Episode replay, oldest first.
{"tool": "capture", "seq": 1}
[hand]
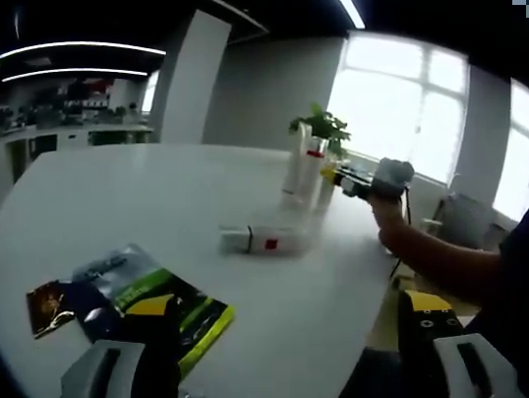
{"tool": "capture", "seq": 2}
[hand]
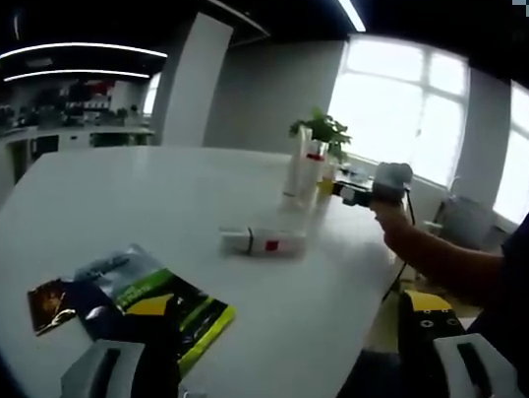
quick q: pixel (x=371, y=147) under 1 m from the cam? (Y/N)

N

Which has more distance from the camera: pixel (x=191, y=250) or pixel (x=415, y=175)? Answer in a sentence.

Pixel (x=415, y=175) is farther.

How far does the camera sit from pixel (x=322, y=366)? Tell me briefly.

Depth: 0.13 m.

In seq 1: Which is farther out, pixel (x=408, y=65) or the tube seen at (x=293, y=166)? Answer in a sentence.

Pixel (x=408, y=65) is the more distant one.

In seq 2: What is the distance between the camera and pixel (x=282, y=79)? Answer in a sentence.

I'd say 2.77 m.

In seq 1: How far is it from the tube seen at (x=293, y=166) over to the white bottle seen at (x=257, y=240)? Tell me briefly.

Best guess: 0.23 m.

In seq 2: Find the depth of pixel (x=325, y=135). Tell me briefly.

Maybe 1.07 m.

